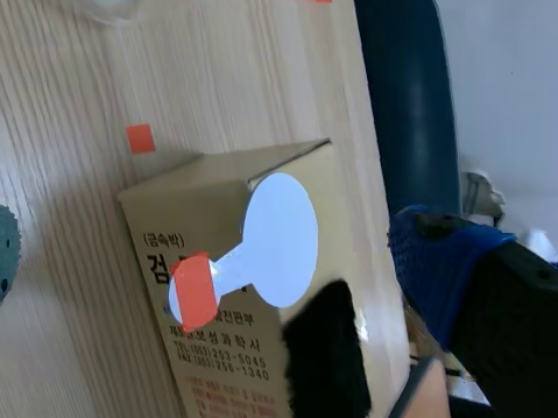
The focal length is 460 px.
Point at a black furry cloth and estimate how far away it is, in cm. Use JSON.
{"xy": [330, 397], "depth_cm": 25.5}
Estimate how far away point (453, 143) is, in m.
0.643
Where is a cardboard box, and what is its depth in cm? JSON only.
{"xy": [188, 211], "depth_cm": 24.6}
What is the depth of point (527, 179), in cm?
221.1
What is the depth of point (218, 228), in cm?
23.7
